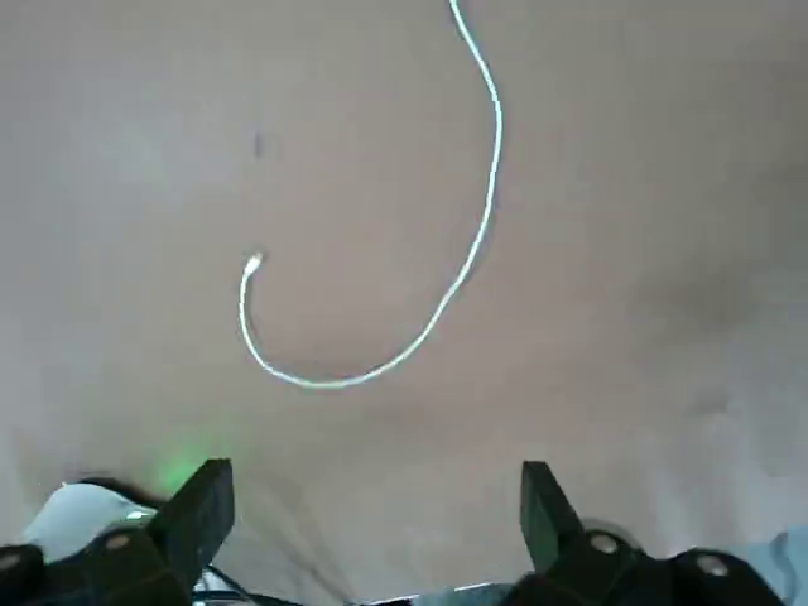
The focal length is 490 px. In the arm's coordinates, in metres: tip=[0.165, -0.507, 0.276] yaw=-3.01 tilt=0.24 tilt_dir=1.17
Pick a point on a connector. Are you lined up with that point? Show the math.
Connector: at (254, 261)
Spot straight below the gripper: (442, 261)
Offset right in the picture ≈ -0.172 m
Offset up in the picture ≈ -0.004 m
Picture right, in the arm's axes = (cos(yaw), sin(yaw)) = (cos(-3.01), sin(-3.01)) = (-0.991, -0.131)
Picture up, in the arm's axes = (-sin(yaw), cos(yaw)) = (0.131, -0.991)
Move = offset right * picture right + offset up * picture up = -0.172 * (-0.991, -0.131) + (-0.004) * (0.131, -0.991) = (0.170, 0.026) m
Target = tip + move = (0.165, -0.507) + (0.170, 0.026) = (0.335, -0.481) m
Distance to move = sqrt(0.170^2 + 0.026^2) = 0.172 m
Lined up (within 0.02 m)? 0.172 >= 0.02, so no
